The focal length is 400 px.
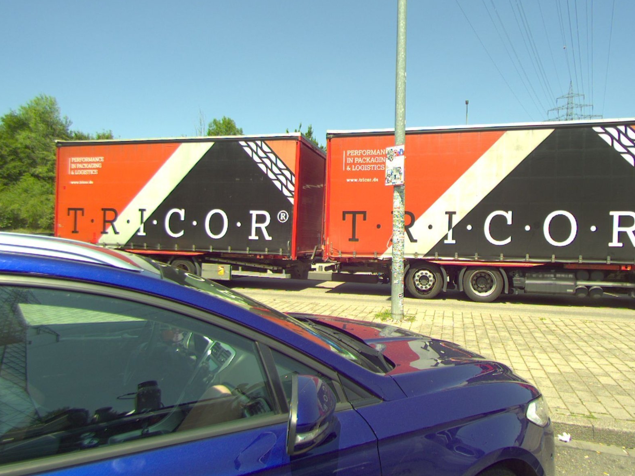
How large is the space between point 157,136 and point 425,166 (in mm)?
7432

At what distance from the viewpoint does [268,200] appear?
10617 millimetres

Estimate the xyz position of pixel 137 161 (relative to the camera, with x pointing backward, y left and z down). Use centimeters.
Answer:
(-1173, 507, -208)

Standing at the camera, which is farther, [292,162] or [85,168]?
[85,168]

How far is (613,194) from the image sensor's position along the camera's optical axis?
27.1 feet

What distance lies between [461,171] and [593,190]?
2851 mm

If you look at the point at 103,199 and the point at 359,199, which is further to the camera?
the point at 103,199

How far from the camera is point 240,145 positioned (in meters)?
10.9

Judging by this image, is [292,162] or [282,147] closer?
[282,147]

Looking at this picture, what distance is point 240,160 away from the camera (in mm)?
10846

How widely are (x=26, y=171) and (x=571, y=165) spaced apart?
49283 mm

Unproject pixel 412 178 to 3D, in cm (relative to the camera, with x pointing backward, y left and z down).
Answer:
(-945, -228, -137)

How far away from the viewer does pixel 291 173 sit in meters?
11.5

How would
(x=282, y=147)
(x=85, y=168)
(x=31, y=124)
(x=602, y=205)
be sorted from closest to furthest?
(x=602, y=205) < (x=282, y=147) < (x=85, y=168) < (x=31, y=124)

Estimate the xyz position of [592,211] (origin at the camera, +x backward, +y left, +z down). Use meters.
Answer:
(-8.38, -6.04, -0.57)

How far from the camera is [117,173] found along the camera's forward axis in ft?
39.1

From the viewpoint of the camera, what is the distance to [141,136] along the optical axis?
11.7 m

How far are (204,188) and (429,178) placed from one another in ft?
19.7

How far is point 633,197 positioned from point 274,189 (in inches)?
327

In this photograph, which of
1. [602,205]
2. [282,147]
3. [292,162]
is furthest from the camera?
[292,162]

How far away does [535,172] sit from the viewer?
869cm

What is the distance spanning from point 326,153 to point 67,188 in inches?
317

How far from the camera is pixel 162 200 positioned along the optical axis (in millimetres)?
11442
